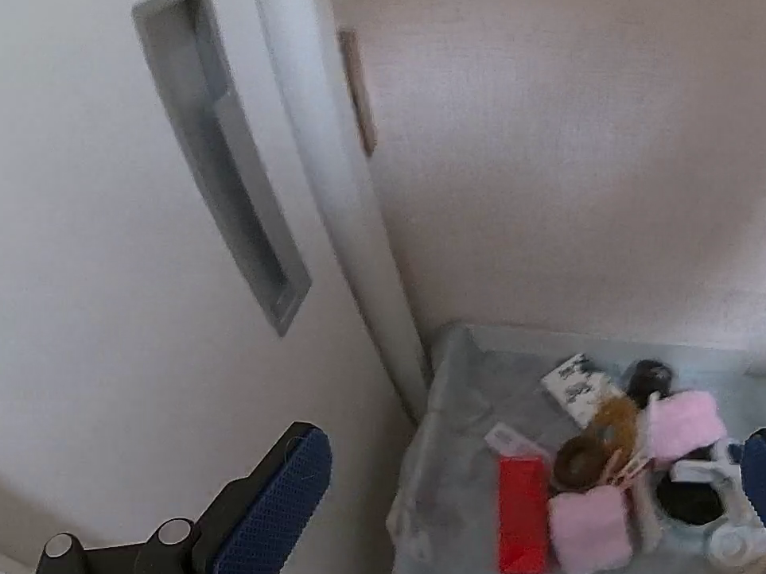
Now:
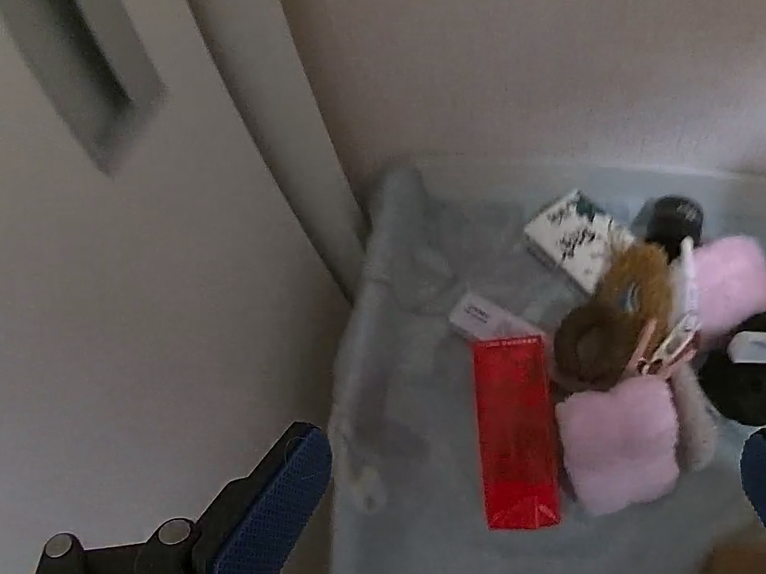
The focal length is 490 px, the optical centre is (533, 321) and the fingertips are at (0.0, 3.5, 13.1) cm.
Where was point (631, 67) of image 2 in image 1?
[623, 267]
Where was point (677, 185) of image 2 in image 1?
[655, 351]
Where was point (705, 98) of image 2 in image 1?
[675, 290]
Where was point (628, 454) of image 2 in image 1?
[596, 537]
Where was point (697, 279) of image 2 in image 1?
[657, 422]
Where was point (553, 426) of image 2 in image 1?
[546, 514]
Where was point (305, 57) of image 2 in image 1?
[394, 250]
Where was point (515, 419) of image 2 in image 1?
[523, 509]
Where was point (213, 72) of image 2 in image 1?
[335, 264]
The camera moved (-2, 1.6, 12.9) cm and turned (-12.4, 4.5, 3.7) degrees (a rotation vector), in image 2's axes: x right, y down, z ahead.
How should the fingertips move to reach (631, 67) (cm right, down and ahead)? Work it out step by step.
Match in image 1: (623, 267)
Lens distortion: too large to triangulate
Estimated depth ≈ 23.2 cm
Right of the camera ≈ 5.2 cm
Down from the camera ≈ -13.5 cm
From the fingertips = (right, down, depth) − fingertips = (5.2, -13.5, 23.2) − (0.0, 3.5, 13.1) = (5.2, -17.0, 10.1) cm
Between the fingers? no
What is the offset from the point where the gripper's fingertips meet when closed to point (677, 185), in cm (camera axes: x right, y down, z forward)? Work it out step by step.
Match in image 1: (655, 351)
Lens distortion: small
Corrected for the turn = (655, 351) rotated by (12.4, -4.5, -3.7) degrees = (614, 238)
Parallax in x = 614 − 677 = -63 px
Pixels from centre = 614 − 533 = 81 px
Depth = (focal length × move right − pixels from centre × move ahead) ÷ parallax = (490 × (-2) − 81 × 12.9) ÷ (-63) = (-980 − 1044.9) ÷ (-63) = -2024.9 ÷ (-63) = 32.1 cm
Right of the camera ≈ 10.0 cm
Down from the camera ≈ -9.5 cm
From the fingertips = (right, down, depth) − fingertips = (10.0, -9.5, 32.1) − (0.0, 3.5, 13.1) = (10.0, -13.0, 19.0) cm
Between the fingers? no
